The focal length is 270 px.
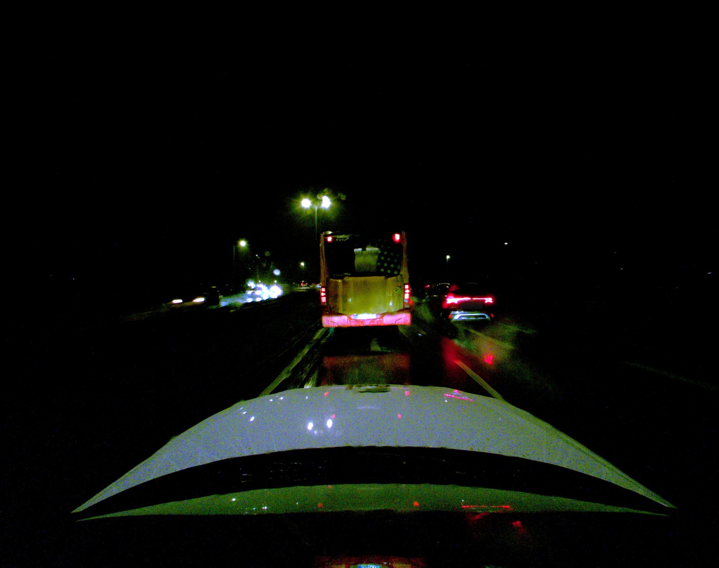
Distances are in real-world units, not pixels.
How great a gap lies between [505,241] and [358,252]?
94.4 feet

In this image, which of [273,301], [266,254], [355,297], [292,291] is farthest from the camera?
[266,254]

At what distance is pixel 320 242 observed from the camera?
7.28 m

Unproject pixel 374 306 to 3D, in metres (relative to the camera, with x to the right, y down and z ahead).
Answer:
(0.28, 0.65, 7.26)

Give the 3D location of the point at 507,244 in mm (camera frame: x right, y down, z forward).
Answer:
(16157, -4191, 30378)

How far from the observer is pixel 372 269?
287 inches

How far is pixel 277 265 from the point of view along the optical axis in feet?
182

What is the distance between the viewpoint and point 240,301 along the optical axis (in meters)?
10.1

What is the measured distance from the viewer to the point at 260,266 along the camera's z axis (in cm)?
5511

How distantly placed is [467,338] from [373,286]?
285cm

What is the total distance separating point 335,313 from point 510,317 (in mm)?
4183

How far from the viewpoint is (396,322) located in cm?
727

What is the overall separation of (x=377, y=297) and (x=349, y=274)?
96 centimetres

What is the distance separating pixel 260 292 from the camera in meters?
37.9

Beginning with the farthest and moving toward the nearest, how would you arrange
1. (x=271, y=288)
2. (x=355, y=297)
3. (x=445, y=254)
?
(x=271, y=288), (x=445, y=254), (x=355, y=297)

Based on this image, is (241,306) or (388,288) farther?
(241,306)

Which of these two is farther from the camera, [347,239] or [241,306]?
[241,306]

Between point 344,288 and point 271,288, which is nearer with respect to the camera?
point 344,288

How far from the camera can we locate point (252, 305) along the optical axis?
9846 mm

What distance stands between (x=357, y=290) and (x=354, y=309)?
512 mm

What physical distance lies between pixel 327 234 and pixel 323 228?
20cm

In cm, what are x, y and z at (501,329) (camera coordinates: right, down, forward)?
(249, 85, 491)

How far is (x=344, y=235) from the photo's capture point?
23.9ft
